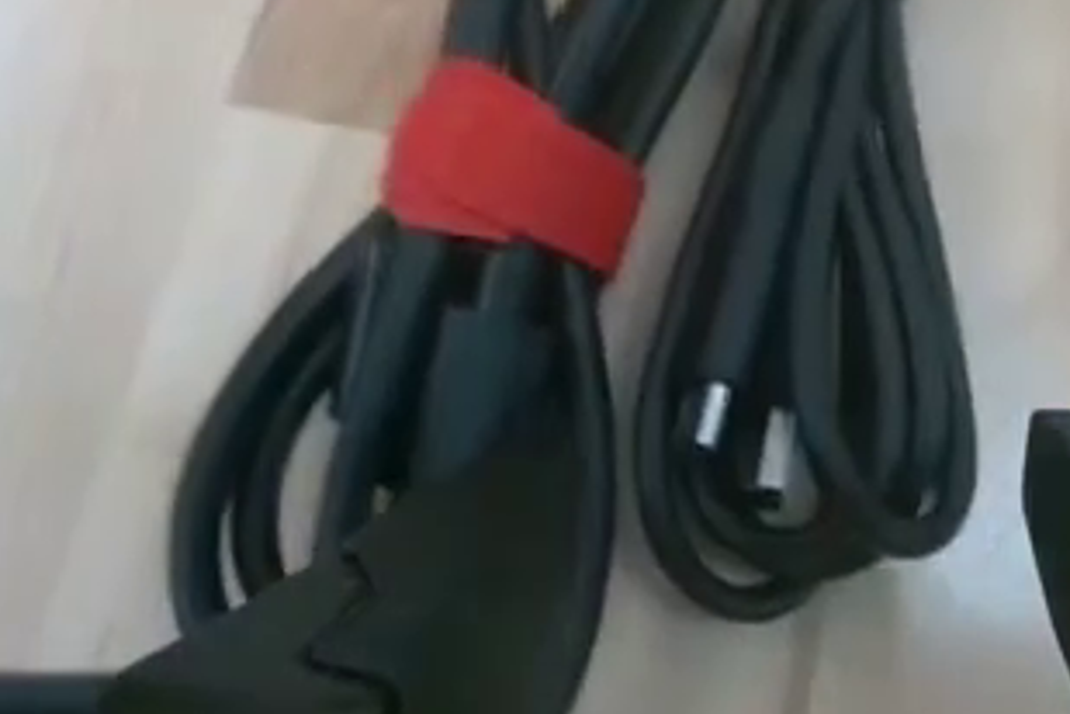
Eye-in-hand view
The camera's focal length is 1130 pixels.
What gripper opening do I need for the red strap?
About 1.7 cm across.
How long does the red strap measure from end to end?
Around 2.8 cm long.
